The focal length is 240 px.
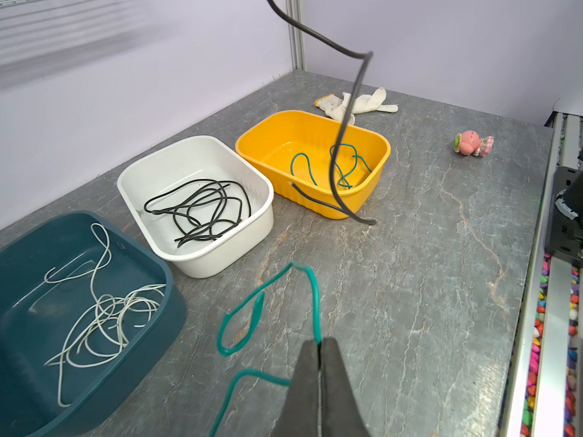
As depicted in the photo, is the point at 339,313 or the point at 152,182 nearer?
the point at 339,313

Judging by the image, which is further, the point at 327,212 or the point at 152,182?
the point at 152,182

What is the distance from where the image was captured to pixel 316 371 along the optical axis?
3.01 inches

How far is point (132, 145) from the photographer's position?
23.32 inches

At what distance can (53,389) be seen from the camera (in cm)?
28.1

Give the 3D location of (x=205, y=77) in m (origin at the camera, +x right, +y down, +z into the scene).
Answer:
(-0.216, -0.340, 0.653)

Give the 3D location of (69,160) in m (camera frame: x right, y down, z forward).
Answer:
(-0.430, -0.106, 0.525)

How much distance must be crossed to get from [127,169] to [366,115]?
1.610ft

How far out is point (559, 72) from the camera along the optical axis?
45.5 cm

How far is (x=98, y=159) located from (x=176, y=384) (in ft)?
1.61

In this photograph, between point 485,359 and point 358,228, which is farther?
point 358,228

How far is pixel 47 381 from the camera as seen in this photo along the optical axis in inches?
11.29

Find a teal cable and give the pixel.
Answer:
(314, 291)

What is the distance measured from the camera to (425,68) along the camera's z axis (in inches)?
23.88

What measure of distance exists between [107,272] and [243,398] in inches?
10.05

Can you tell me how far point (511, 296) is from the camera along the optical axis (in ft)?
0.88

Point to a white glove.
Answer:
(357,104)

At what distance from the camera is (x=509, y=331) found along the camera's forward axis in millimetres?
247

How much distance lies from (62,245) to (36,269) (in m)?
0.04
